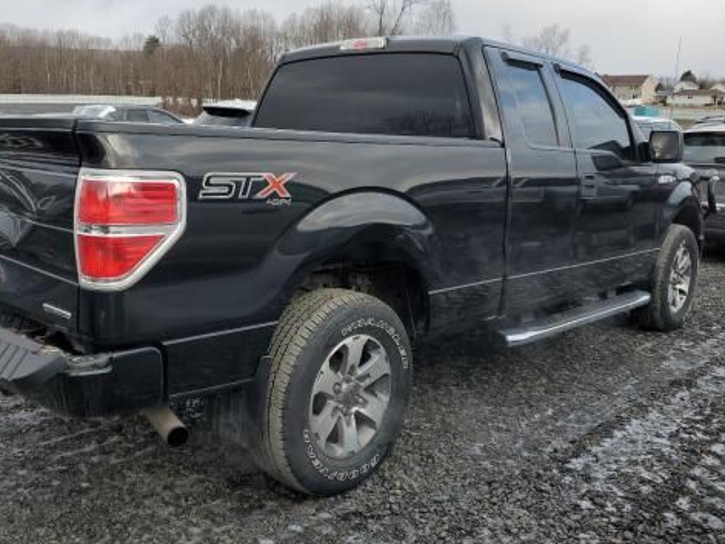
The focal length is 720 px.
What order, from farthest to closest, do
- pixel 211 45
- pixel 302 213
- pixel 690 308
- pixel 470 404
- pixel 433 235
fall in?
pixel 211 45, pixel 690 308, pixel 470 404, pixel 433 235, pixel 302 213

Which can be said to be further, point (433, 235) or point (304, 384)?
point (433, 235)

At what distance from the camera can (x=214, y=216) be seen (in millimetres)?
2341

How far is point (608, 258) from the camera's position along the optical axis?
15.0ft

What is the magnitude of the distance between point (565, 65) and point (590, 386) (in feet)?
6.36

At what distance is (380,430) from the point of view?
304cm

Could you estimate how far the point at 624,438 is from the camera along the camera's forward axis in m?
3.61

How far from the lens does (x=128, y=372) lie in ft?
7.39

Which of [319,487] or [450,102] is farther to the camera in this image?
[450,102]

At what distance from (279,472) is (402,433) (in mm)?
989

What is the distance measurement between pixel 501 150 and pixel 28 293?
89.2 inches

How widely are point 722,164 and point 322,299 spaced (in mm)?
7285

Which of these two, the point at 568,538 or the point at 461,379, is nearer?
the point at 568,538

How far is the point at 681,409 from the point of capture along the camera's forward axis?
13.2 ft

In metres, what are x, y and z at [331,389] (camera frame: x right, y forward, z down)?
(-0.12, 2.83, 0.46)

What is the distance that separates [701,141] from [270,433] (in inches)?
311

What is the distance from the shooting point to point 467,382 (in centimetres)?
432

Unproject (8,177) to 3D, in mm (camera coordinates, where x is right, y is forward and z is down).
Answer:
(-1250, 2468, -332)

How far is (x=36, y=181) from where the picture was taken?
2335mm

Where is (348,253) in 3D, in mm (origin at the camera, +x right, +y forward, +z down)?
(-58, 2912, -76)

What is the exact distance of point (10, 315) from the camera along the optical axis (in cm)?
266

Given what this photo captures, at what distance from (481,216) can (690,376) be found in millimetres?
2074

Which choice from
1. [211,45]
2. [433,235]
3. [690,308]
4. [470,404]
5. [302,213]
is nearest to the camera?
[302,213]
